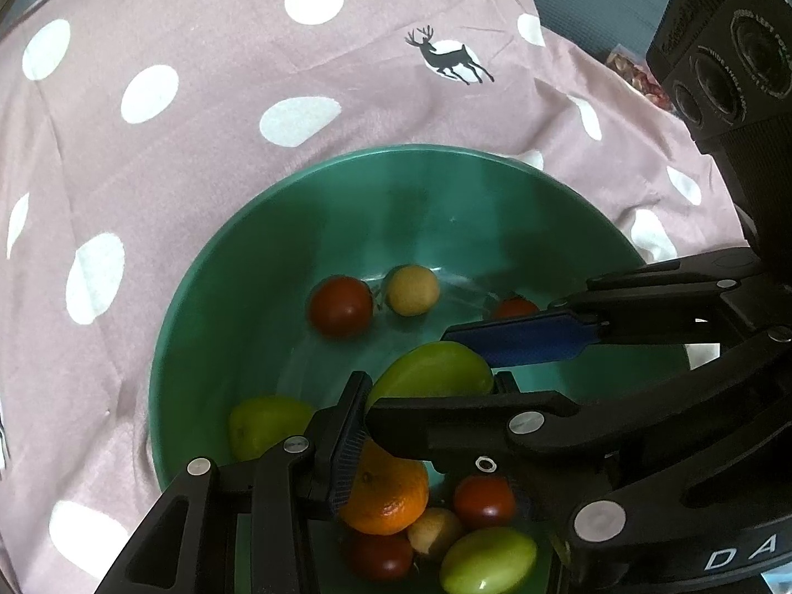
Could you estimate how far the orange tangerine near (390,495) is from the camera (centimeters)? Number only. 11.2
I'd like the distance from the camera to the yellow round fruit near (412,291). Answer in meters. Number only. 0.167
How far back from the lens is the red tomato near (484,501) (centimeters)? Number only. 12.6
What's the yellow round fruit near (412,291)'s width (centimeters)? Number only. 2.9
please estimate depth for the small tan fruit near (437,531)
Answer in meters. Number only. 0.119
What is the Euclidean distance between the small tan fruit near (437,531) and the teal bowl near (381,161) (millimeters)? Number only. 156
